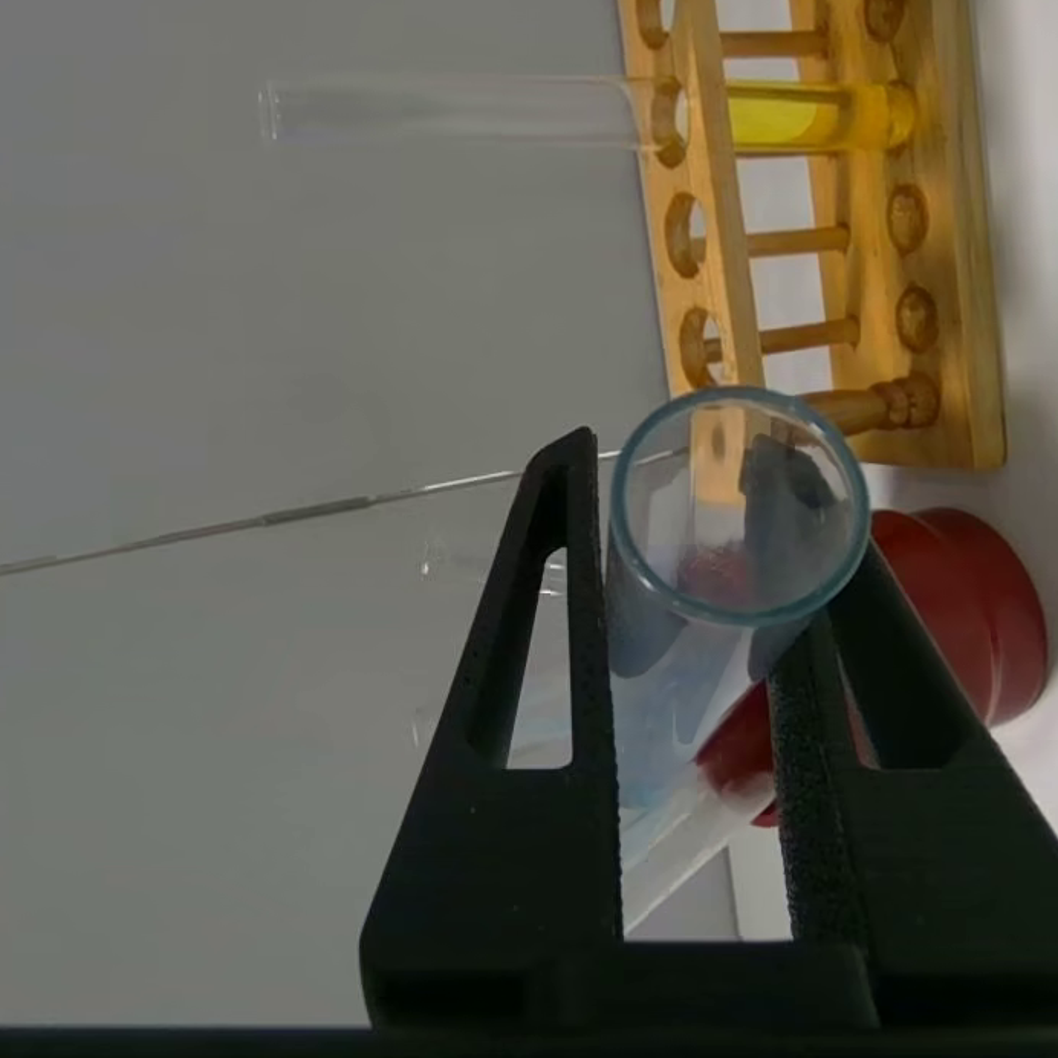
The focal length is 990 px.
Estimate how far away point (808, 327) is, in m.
0.313
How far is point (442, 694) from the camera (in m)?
0.464
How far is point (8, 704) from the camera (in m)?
0.394
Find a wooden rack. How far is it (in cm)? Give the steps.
Position in the image: (908, 329)
Endpoints: (648, 225), (985, 197)
Size in the image = √((985 - 648)² + (225 - 197)²) = 338 px
True size ≈ 9.5 cm
Distance = focal length × true size / size in the image = 990 × 9.5 / 338 = 27.8 cm
